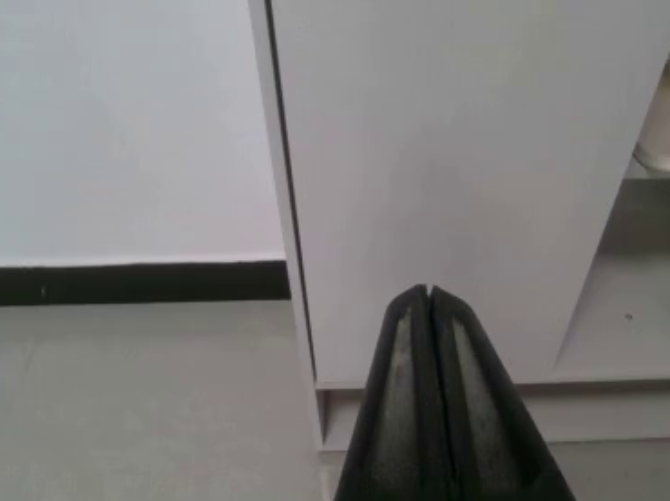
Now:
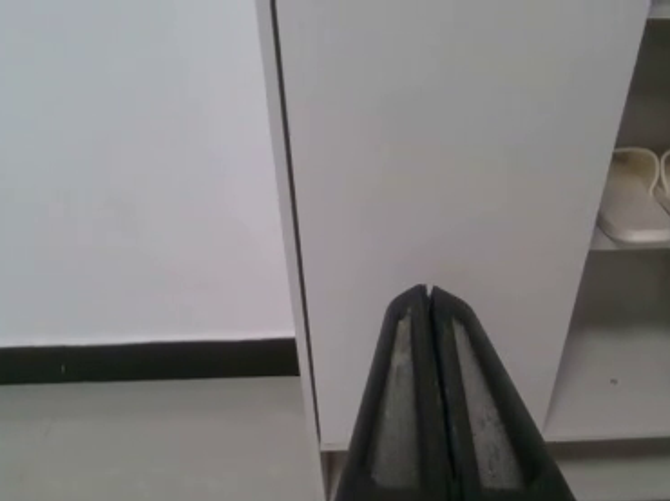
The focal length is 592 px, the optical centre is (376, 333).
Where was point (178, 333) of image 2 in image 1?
[163, 255]
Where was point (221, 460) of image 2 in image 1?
[213, 390]
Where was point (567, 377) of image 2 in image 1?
[580, 312]
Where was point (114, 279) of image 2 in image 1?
[90, 196]
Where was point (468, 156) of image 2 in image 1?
[489, 70]
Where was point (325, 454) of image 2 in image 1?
[321, 393]
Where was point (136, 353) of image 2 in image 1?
[120, 276]
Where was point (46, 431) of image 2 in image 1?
[29, 357]
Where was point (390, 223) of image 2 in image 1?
[394, 149]
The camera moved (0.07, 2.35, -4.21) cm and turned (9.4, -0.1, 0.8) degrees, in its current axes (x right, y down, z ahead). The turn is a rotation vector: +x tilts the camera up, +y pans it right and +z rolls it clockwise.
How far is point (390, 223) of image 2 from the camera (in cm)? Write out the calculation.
In image 1: (394, 149)
Lens distortion: small
Without the rotation = (394, 149) rotated by (-9.4, 0.1, -0.8) degrees = (393, 251)
Disparity in y = 251 - 223 = 28 px
Pixels from centre = 251 - 333 = -82 px
Depth = (focal length * move down - pixels from centre * move ahead) / disparity = (592 * 2.35 - (-82) * (-4.21)) / 28 = (1391.2 - 345.22) / 28 = 1045.98 / 28 = 37.4 cm
